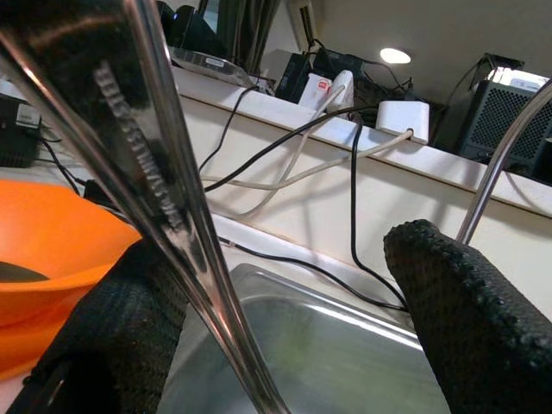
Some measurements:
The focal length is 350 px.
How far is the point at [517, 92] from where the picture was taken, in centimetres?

approx. 54.7 cm

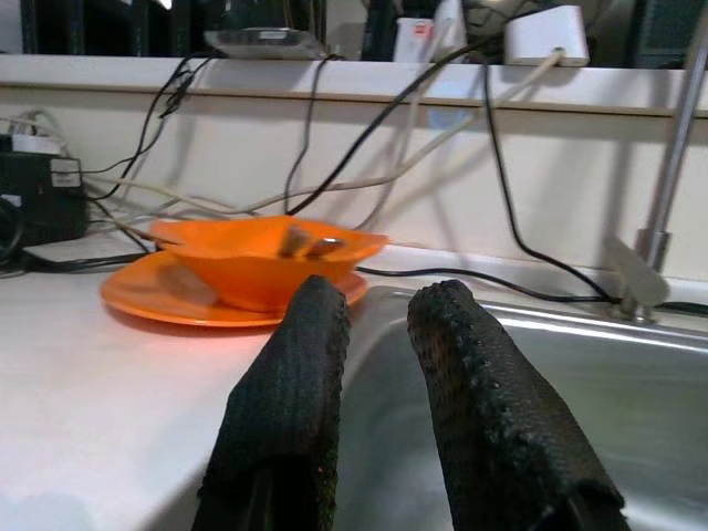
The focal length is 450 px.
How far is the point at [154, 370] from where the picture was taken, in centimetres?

approx. 26.6 cm

